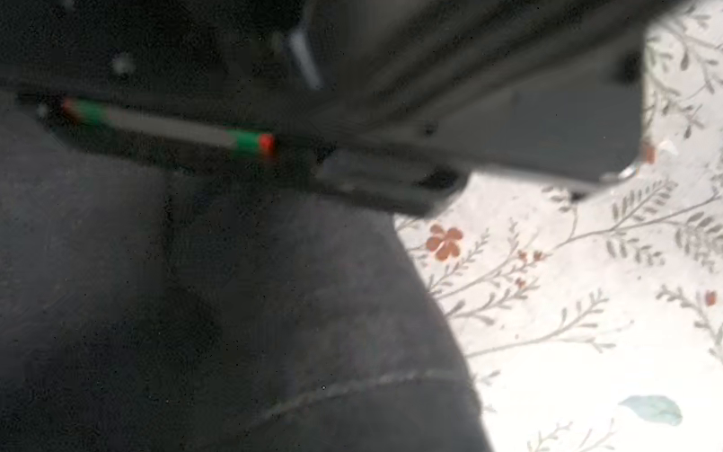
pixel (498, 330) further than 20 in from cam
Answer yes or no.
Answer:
no
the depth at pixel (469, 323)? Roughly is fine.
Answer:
22 cm
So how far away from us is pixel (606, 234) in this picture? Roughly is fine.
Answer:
24 cm
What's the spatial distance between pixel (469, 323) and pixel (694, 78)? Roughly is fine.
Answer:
16 cm
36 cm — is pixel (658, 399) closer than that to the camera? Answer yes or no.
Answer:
yes
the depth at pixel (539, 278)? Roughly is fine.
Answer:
23 cm
